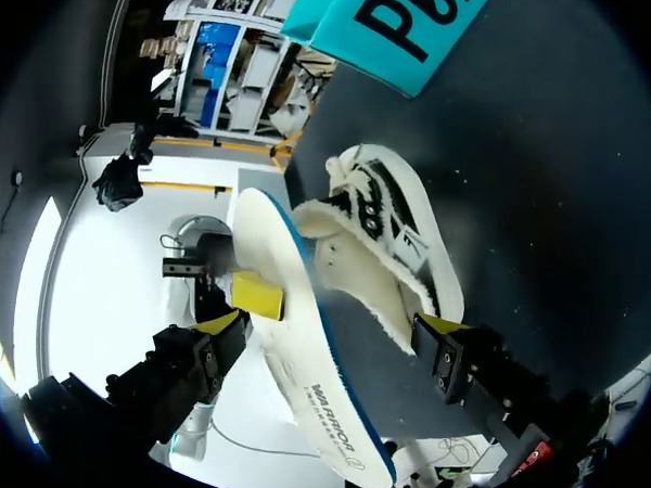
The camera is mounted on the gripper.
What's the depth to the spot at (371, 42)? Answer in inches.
6 inches
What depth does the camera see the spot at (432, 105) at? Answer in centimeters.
22 centimeters
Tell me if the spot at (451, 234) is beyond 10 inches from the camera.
nope
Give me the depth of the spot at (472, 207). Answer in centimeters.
19 centimeters
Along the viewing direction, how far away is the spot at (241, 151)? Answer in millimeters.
2097 millimeters
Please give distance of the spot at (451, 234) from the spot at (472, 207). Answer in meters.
0.04 meters
